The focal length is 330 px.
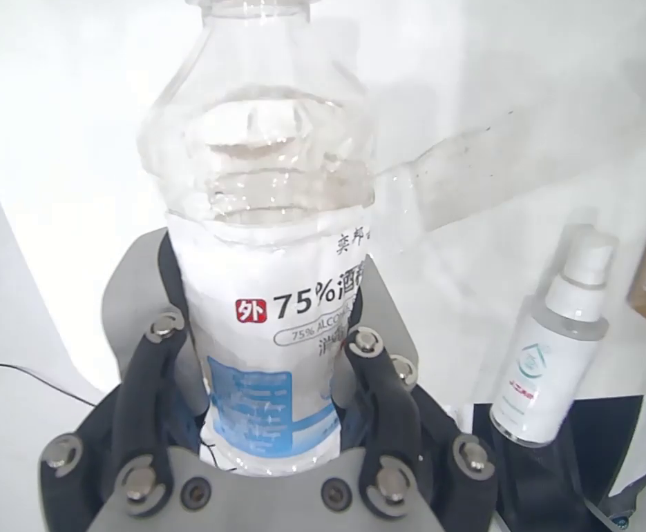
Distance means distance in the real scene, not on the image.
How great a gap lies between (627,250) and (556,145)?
8.6 centimetres

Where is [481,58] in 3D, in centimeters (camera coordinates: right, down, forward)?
(7.7, -10.0, 16.6)

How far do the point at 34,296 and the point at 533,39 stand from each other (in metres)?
1.251

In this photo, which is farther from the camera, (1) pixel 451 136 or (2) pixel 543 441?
(2) pixel 543 441

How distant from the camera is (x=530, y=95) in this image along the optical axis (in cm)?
17.4

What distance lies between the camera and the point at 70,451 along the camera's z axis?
0.206ft

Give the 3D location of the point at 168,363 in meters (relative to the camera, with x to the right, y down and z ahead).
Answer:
(-0.039, 0.026, 0.080)

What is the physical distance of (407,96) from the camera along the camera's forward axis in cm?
17.2

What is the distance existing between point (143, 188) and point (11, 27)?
10.9 cm

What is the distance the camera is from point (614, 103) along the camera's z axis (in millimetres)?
177

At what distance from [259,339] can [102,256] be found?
0.172 metres

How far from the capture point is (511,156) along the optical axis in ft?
0.615

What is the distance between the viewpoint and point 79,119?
16.3 centimetres

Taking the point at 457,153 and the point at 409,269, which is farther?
the point at 409,269

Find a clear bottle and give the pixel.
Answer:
(253, 170)

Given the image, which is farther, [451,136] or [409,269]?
[409,269]

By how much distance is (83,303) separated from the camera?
21.5cm

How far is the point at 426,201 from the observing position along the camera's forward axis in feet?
0.644
